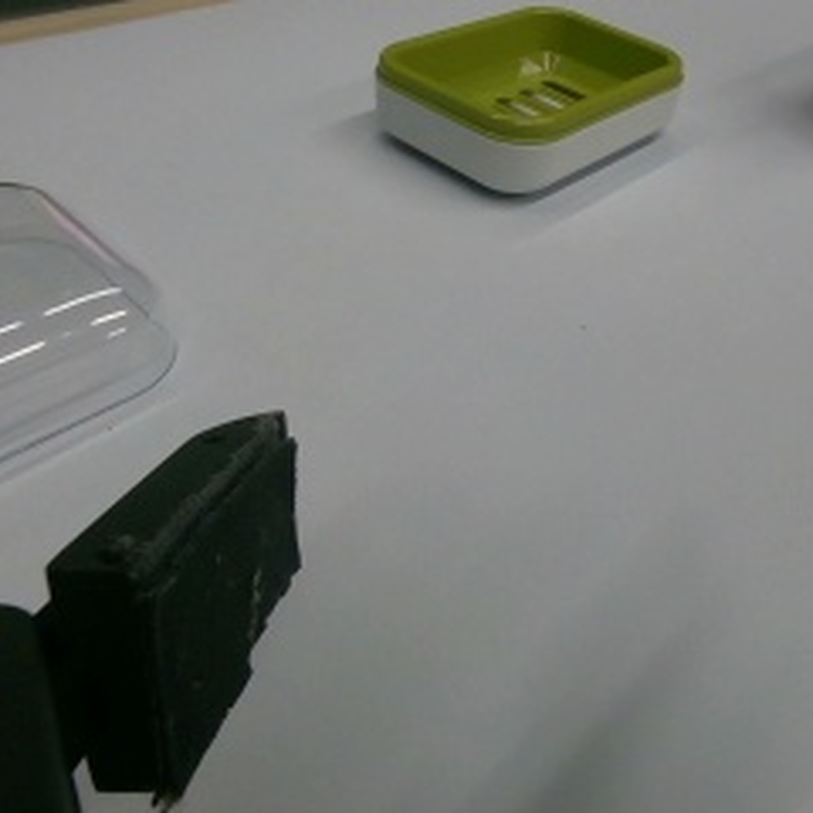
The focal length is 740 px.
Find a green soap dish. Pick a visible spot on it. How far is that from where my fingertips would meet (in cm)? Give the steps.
Where the fingertips would meet: at (581, 455), depth ≈ 11.4 cm
Green soap dish: at (526, 93), depth ≈ 36.7 cm
Forward = object depth − fingertip depth = 36.7 − 11.4 = 25.3 cm
Right of the fingertips ≈ -0.6 cm
Down from the fingertips ≈ -16.5 cm
Straight-line distance = √(forward² + right² + down²) = √(25.3² + (-0.6)² + (-16.5)²) = 30.2 cm
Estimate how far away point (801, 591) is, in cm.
19.4
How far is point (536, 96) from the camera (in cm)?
36.6
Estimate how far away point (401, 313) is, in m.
0.253
